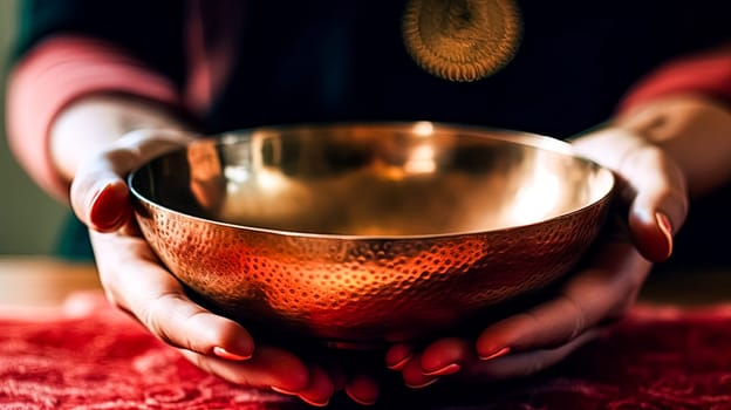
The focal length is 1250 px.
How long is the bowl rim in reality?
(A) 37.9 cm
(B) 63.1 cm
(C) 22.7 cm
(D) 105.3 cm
C
